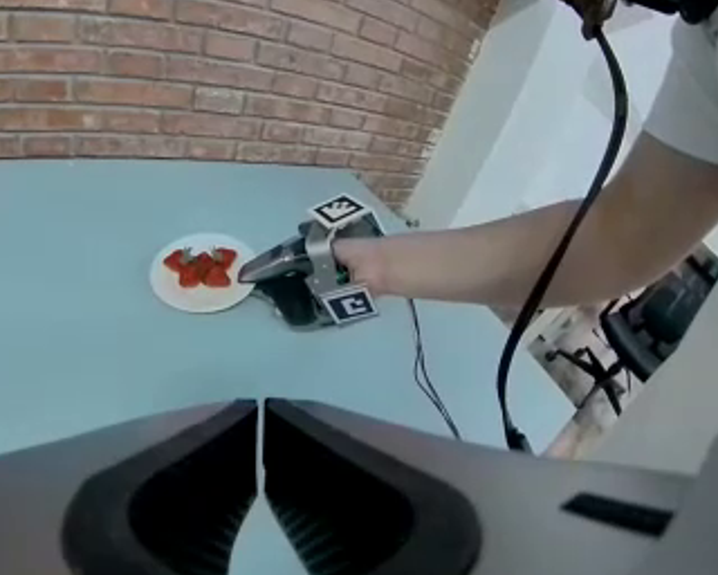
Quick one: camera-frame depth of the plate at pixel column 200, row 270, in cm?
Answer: Close to 41.4 centimeters.
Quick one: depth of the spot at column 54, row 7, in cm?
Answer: Close to 27.9 centimeters.
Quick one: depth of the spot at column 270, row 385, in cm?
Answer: Close to 36.9 centimeters.
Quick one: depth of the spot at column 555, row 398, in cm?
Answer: Close to 56.0 centimeters.
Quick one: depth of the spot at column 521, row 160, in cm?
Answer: Close to 106.2 centimeters.
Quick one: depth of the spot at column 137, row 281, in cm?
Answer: Close to 37.5 centimeters.
